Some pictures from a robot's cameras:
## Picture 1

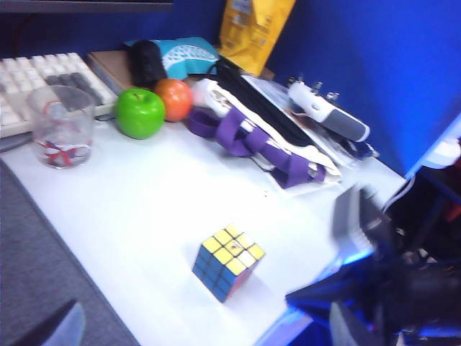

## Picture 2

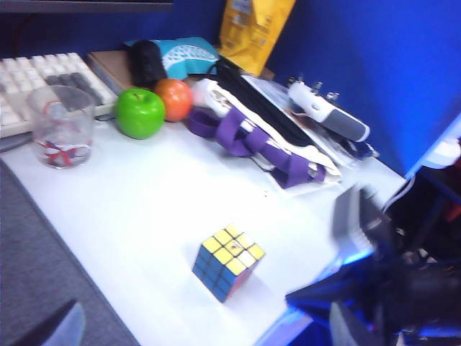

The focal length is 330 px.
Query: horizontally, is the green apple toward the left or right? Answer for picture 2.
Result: left
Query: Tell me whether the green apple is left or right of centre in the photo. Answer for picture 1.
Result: left
